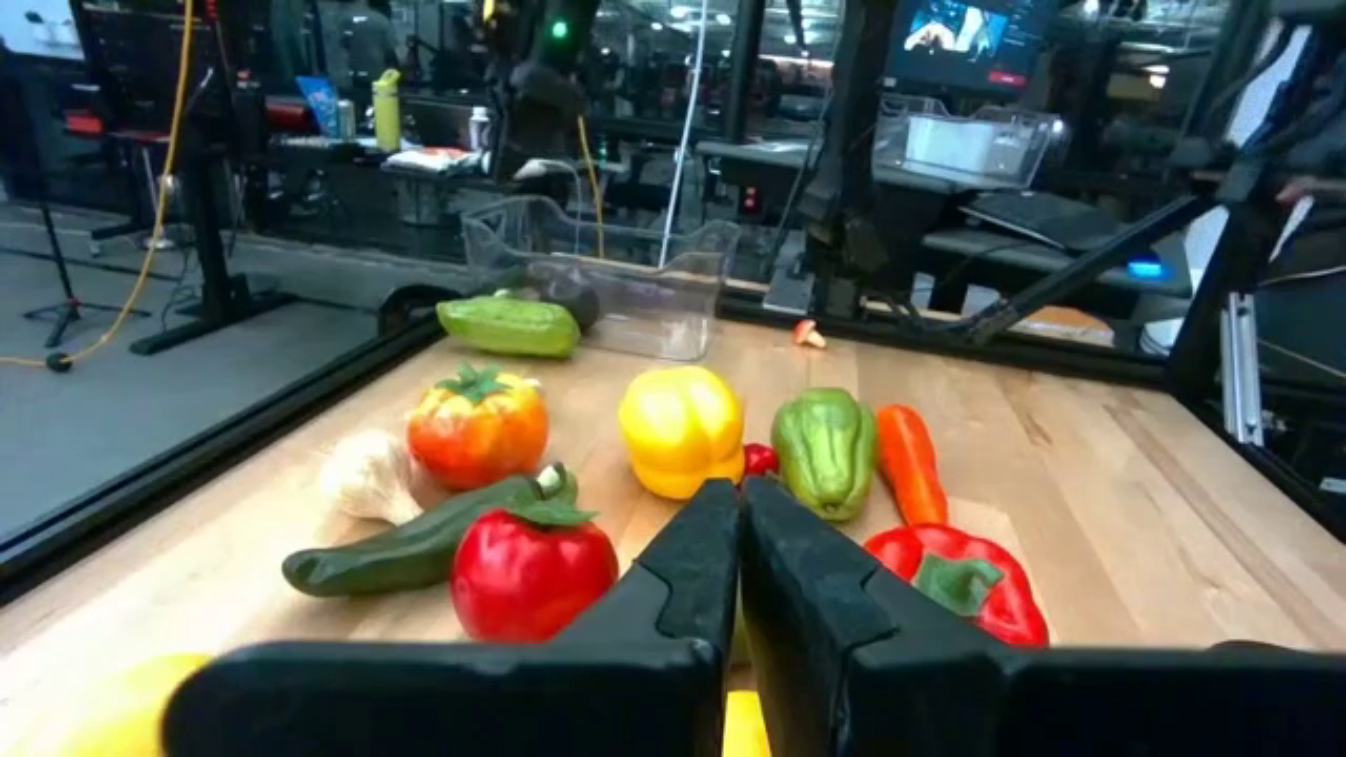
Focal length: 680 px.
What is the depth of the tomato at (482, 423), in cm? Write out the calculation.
Real size ≈ 8.2 cm
Edges: (409, 446), (543, 405)
Size in the image = √((543 − 409)² + (446 − 405)²) = 140 px
Depth = focal length × real size / size in the image = 680 × 8.2 / 140 = 39.8 cm
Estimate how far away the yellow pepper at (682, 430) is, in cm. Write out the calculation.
Real size ≈ 7.4 cm
Edges: (628, 446), (743, 414)
Size in the image = √((743 − 628)² + (446 − 414)²) = 119 px
Depth = focal length × real size / size in the image = 680 × 7.4 / 119 = 42.3 cm
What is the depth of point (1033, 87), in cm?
145.6
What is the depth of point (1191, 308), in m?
0.692
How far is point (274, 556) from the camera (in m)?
0.346
